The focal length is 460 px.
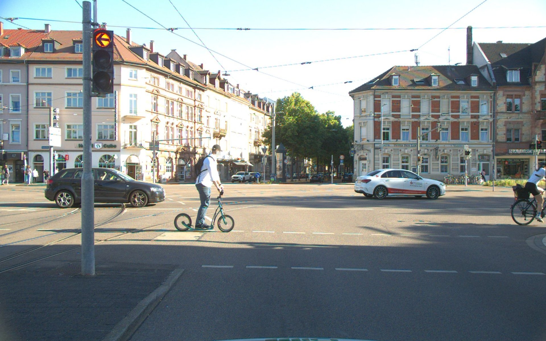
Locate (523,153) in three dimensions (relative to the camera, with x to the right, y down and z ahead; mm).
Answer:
(30154, -1614, 56155)

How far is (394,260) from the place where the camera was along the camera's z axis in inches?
302

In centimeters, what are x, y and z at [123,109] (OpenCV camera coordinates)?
(-1912, -690, 5708)

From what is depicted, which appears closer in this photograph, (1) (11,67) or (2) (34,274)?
(2) (34,274)

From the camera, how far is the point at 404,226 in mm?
12328

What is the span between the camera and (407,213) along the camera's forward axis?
50.5ft

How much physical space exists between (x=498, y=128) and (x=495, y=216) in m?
48.4

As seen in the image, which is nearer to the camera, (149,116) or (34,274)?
(34,274)

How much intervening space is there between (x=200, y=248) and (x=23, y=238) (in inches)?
149

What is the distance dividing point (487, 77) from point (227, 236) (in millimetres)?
58299

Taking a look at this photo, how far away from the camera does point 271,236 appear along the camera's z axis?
9.87m

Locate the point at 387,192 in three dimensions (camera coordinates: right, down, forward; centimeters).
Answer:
(537, 113, 2232)

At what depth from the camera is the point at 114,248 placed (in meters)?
8.10

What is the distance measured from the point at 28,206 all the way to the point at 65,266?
1181 cm

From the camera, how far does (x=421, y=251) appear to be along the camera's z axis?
28.3 feet

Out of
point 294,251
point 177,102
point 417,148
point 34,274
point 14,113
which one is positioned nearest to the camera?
point 34,274

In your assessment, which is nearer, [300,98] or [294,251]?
[294,251]

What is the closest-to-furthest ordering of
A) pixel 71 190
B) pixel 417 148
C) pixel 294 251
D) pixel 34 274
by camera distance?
pixel 34 274 < pixel 294 251 < pixel 71 190 < pixel 417 148

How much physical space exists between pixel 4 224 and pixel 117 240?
4521mm

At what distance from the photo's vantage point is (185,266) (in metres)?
6.93

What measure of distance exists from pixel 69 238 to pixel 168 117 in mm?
57573

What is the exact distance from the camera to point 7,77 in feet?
187

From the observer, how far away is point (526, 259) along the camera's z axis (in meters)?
8.06
